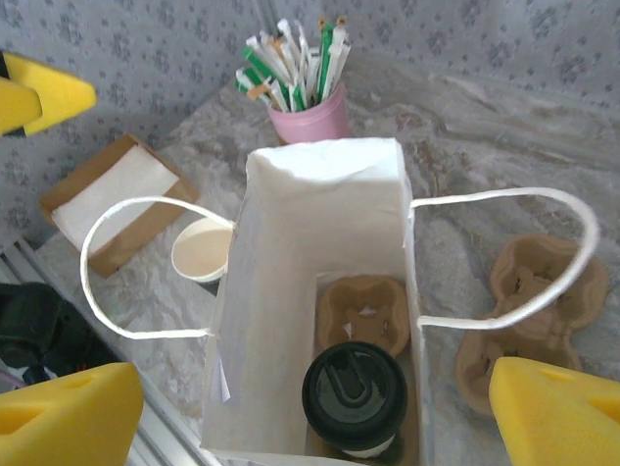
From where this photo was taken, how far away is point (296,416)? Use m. 0.356 m.
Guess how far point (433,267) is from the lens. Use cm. 50.3 cm.
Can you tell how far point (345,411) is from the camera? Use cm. 30.3 cm.
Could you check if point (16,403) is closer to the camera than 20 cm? Yes.
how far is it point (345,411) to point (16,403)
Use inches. 10.6 in.
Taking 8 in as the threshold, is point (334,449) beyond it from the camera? Yes.
